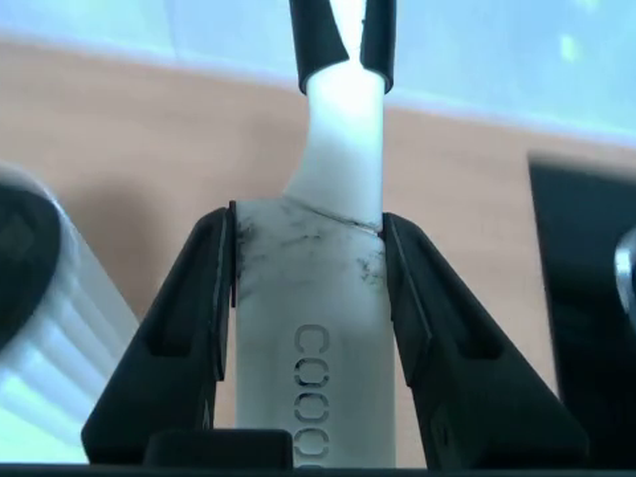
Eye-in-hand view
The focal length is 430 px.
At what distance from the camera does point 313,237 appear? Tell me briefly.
Looks like 4.8 inches.
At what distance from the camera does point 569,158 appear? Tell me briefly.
Looks like 25.2 inches.
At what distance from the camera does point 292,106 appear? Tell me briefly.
Looks like 24.9 inches.
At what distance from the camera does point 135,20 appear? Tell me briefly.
Looks like 24.7 inches.
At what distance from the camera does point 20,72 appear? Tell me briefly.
Looks like 25.6 inches.
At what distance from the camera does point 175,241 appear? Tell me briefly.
Looks like 18.6 inches.
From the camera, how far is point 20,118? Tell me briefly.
Around 22.9 inches.
